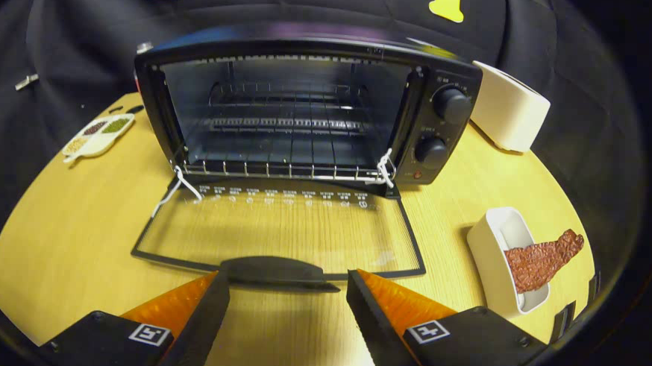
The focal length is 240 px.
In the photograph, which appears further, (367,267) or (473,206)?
(473,206)

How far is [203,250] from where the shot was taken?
8.75 inches

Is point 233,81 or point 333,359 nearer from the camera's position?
point 333,359

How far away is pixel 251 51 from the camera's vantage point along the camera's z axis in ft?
0.523

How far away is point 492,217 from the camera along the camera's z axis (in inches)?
9.05

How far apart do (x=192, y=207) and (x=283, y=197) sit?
0.363 feet

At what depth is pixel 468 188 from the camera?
1.083 feet

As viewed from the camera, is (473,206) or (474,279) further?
(473,206)

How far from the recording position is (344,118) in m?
0.336

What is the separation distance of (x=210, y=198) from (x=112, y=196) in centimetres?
16.3

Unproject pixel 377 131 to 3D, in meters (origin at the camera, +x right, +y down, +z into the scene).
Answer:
(0.067, -0.073, 0.298)

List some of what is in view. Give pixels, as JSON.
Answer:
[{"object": "light wooden table", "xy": [70, 250]}, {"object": "creased black cloth wall", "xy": [85, 19]}]

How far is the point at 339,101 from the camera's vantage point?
0.378 meters

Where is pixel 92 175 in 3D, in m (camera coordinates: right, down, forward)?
(-0.386, -0.012, 0.270)

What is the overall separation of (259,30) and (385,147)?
19.5 centimetres

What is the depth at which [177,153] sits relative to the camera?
243mm

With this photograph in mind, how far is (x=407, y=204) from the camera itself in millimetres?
296

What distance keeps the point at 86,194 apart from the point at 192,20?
2.000ft
